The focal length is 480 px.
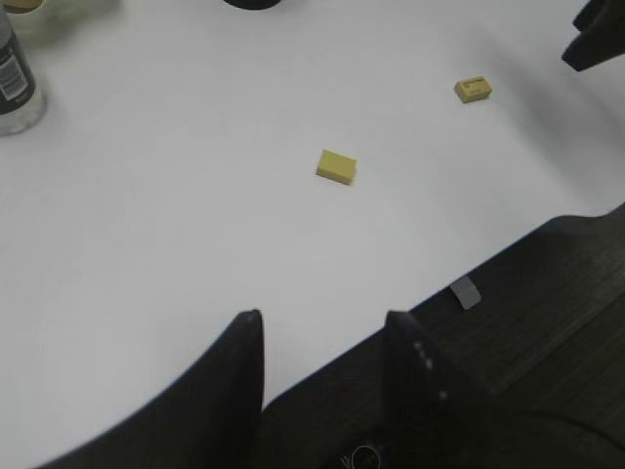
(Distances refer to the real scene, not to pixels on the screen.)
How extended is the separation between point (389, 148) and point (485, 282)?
85.1 centimetres

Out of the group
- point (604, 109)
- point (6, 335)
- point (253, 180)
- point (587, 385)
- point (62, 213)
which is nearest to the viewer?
point (6, 335)

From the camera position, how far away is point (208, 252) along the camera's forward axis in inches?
14.21

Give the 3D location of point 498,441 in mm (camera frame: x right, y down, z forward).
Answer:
(26, 31, 67)

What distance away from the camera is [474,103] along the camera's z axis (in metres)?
0.488

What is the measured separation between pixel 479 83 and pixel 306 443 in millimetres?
761

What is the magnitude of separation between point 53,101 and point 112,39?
0.089 meters

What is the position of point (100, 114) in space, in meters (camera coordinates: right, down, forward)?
(-0.179, -0.087, 0.409)

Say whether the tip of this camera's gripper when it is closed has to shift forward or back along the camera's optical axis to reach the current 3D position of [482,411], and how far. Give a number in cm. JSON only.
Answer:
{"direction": "back", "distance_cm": 4.5}

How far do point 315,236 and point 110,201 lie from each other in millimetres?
160

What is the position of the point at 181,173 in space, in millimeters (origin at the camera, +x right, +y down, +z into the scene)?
(-107, -36, 392)

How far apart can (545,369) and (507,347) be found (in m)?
0.094

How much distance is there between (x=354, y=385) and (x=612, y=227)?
2.835ft

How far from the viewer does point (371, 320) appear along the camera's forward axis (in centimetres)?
35.5

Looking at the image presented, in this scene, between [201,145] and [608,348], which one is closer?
[201,145]

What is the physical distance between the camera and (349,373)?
102.8 cm

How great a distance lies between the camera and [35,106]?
1.265ft

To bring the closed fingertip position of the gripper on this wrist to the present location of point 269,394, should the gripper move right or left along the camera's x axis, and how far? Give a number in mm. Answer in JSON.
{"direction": "left", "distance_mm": 31}

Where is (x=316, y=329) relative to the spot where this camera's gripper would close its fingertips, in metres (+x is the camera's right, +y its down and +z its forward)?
(0.001, 0.049, 0.225)

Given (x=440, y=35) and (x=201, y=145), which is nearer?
(x=201, y=145)

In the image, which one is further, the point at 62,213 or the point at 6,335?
the point at 62,213

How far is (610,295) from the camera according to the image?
1.220 metres

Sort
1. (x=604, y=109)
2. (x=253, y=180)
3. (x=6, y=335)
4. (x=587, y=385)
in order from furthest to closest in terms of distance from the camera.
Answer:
(x=587, y=385)
(x=604, y=109)
(x=253, y=180)
(x=6, y=335)

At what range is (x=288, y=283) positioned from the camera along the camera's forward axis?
359 mm

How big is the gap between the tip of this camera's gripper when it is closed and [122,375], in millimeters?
236

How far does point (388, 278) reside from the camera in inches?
14.74

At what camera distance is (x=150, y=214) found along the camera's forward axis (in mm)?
369
